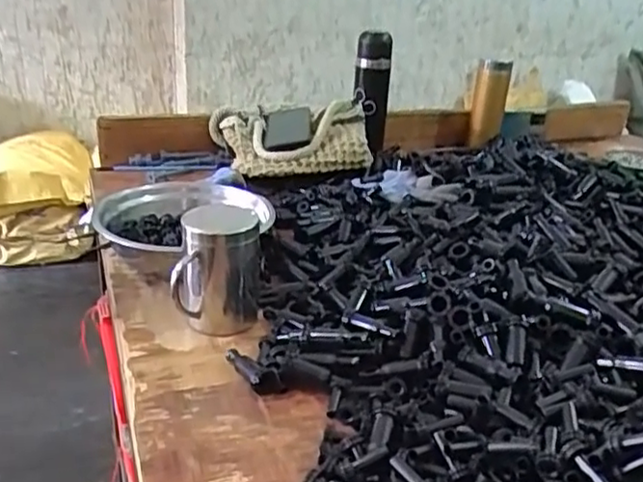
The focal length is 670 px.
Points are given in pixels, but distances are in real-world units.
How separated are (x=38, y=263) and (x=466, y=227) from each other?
1808mm

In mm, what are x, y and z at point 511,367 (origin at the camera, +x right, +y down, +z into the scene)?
(157, 105, 560)

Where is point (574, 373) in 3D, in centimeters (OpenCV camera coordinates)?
(19.8, 10.4, 53.2)

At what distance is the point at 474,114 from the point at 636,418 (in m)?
0.897

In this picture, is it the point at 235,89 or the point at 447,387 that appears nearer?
the point at 447,387

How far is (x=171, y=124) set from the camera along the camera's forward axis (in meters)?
1.102

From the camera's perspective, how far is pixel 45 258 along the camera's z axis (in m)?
2.248

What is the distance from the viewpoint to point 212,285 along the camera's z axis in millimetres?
734

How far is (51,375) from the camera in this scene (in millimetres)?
1778

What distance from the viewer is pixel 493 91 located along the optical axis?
1.275 meters

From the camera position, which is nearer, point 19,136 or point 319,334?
point 319,334

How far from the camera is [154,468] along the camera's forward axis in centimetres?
52.6

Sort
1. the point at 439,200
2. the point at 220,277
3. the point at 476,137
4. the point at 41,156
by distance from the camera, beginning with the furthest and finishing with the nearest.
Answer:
the point at 41,156, the point at 476,137, the point at 439,200, the point at 220,277

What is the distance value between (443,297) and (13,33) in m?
2.247

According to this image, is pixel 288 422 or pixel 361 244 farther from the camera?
pixel 361 244

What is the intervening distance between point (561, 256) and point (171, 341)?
0.414m

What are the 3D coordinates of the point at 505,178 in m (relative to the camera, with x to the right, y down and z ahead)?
(0.252, -0.085, 0.928)

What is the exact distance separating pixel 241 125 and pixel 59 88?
1770mm

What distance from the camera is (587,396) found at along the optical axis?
50.5 centimetres

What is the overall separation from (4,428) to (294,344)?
1.253 meters

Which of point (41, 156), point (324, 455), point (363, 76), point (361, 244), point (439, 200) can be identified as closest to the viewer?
point (324, 455)

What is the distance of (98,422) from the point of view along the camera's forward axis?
1601 millimetres

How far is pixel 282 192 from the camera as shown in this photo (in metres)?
0.997
